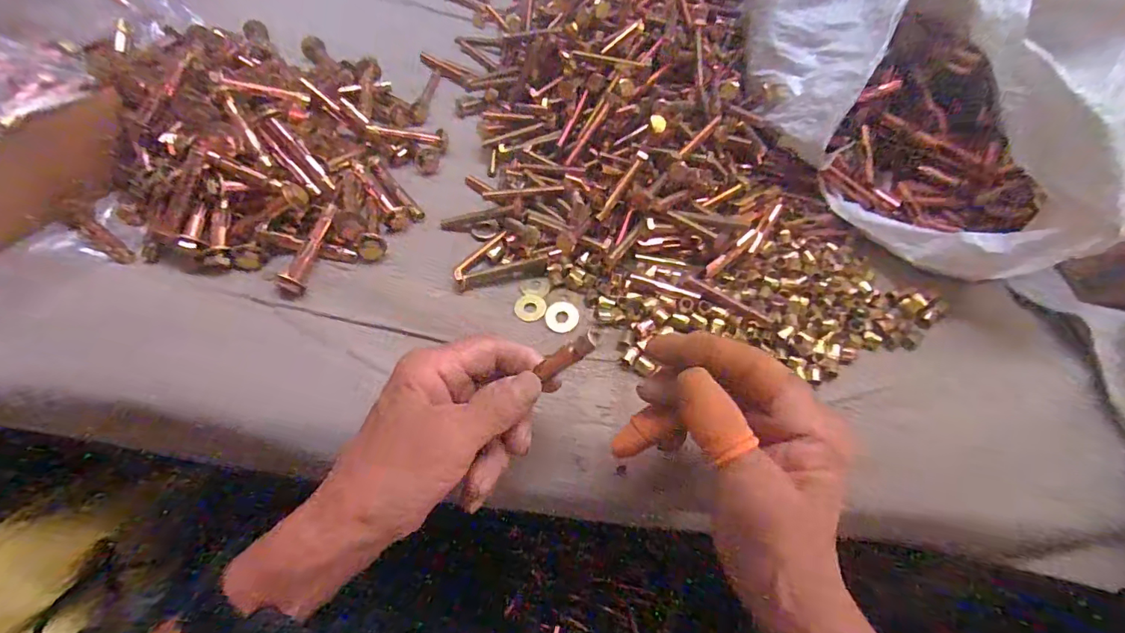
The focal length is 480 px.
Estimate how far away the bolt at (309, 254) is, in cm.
31.4
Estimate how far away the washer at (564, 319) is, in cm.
31.2
